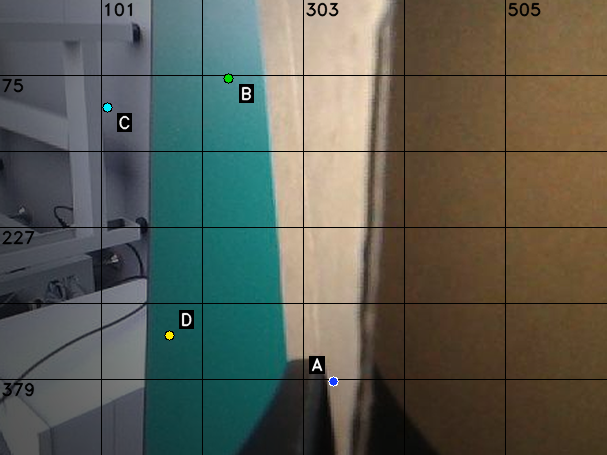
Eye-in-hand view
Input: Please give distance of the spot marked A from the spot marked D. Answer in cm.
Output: 37.0cm
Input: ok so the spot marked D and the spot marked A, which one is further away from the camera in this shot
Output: the spot marked D
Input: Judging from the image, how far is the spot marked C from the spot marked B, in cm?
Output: 175.8cm
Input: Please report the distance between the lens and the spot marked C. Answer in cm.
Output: 201.8cm
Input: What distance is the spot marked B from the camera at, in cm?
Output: 36.8cm
